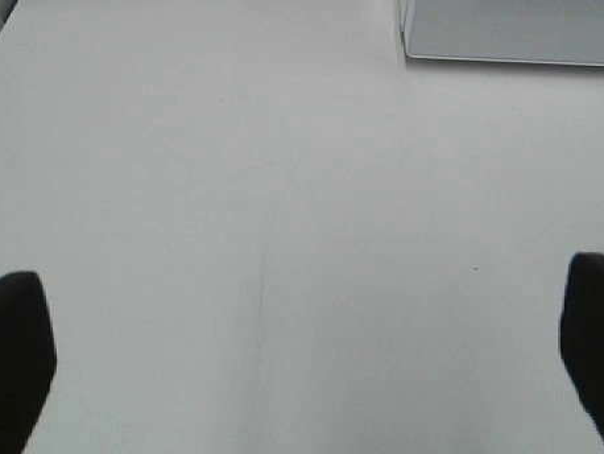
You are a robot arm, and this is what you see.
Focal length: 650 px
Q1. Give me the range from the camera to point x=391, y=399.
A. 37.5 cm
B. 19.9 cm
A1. A

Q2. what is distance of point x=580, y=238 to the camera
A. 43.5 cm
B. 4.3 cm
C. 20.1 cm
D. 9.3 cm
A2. A

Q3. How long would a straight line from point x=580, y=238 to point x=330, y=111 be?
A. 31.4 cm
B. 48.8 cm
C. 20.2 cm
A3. C

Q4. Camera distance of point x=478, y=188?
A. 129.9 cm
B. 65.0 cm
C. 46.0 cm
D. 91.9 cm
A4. C

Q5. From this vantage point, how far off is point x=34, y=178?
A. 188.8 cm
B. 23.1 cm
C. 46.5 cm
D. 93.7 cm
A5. C

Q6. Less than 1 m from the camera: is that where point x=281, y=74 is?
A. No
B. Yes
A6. B

